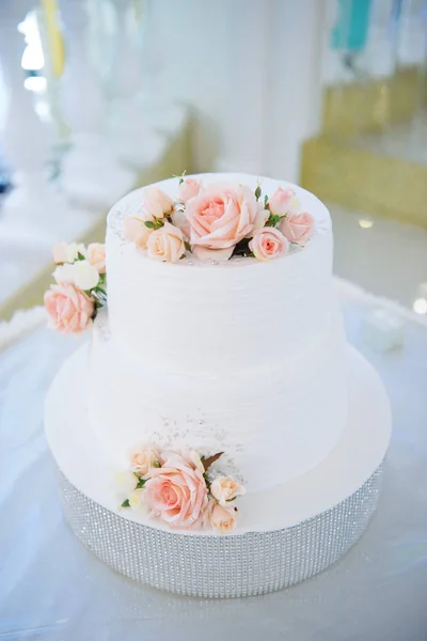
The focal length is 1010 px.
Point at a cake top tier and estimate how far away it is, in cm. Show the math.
Position in the image: (218, 283)
Edge pixels: (109, 281), (331, 279)
Size in pixels = √((331 − 109)² + (281 − 279)²) = 222 px
Physical size ≈ 21.6 cm
Depth = focal length × physical size ÷ size in pixels = 1010 × 21.6 ÷ 222 = 98.3 cm
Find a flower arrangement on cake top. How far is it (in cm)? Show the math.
Position in the image: (219, 221)
Edge pixels: (125, 223), (313, 221)
Size in pixels = √((313 − 125)² + (223 − 221)²) = 188 px
Physical size ≈ 17.8 cm
Depth = focal length × physical size ÷ size in pixels = 1010 × 17.8 ÷ 188 = 95.6 cm
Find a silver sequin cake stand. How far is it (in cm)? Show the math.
Position in the image: (247, 548)
Edge pixels: (61, 497), (375, 503)
Size in pixels = √((375 − 61)² + (503 − 497)²) = 314 px
Physical size ≈ 32.7 cm
Depth = focal length × physical size ÷ size in pixels = 1010 × 32.7 ÷ 314 = 105.2 cm
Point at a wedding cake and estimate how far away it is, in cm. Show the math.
Position in the image: (211, 389)
Edge pixels: (189, 177), (237, 594)
Size in pixels = √((237 − 189)² + (594 − 177)²) = 420 px
Physical size ≈ 41.9 cm
Depth = focal length × physical size ÷ size in pixels = 1010 × 41.9 ÷ 420 = 100.8 cm
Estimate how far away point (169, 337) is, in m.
0.983
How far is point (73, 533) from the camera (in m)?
1.128
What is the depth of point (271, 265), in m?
0.957
